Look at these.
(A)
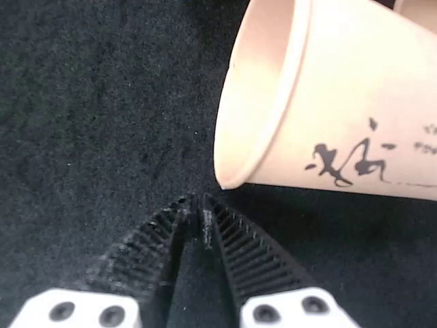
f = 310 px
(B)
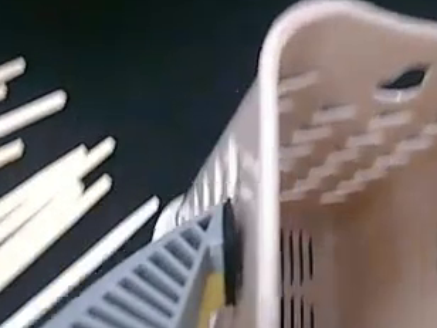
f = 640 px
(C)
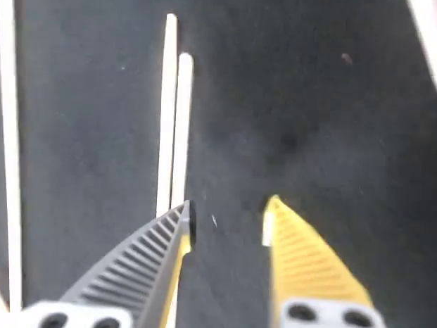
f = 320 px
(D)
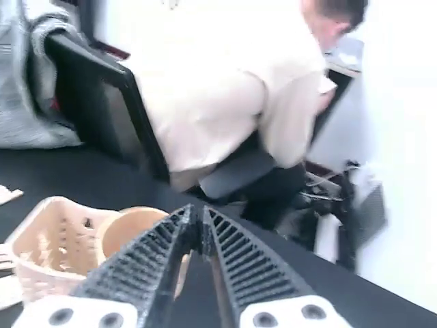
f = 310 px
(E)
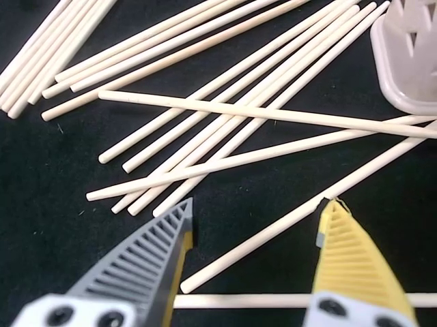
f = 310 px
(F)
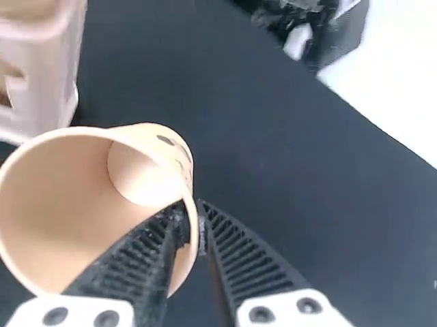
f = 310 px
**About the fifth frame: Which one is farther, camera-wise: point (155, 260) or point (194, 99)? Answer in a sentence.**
Of the pair point (155, 260) and point (194, 99), the one farther out is point (194, 99).

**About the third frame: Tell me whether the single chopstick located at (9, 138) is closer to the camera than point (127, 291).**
no

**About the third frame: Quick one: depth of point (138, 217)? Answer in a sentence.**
Point (138, 217) has a depth from the camera of 171 mm.

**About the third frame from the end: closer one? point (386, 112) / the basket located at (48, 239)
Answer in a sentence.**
Of point (386, 112) and the basket located at (48, 239), nearest the camera position is the basket located at (48, 239).

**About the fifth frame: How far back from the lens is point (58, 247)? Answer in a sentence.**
The depth of point (58, 247) is 168 mm.

